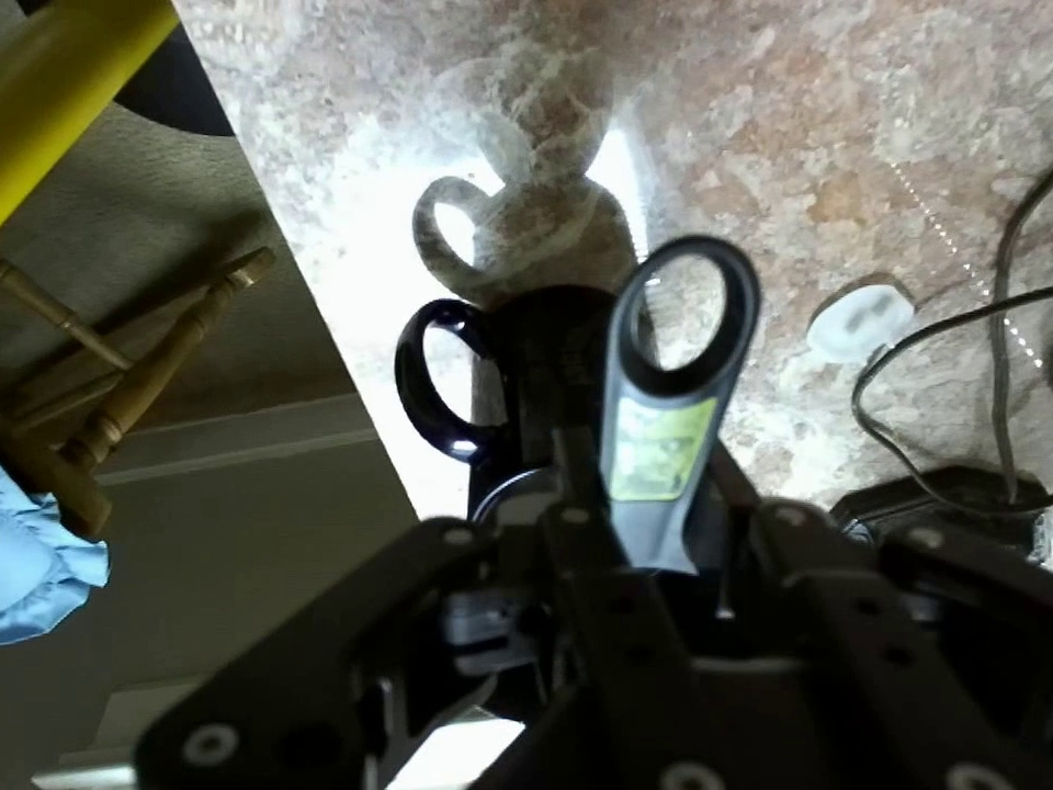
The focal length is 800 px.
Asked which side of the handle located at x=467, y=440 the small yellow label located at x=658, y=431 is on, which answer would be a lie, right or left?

left

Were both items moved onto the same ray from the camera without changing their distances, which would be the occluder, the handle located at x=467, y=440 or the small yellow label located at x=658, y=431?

the small yellow label

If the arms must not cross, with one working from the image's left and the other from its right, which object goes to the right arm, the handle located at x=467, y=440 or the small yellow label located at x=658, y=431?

the small yellow label

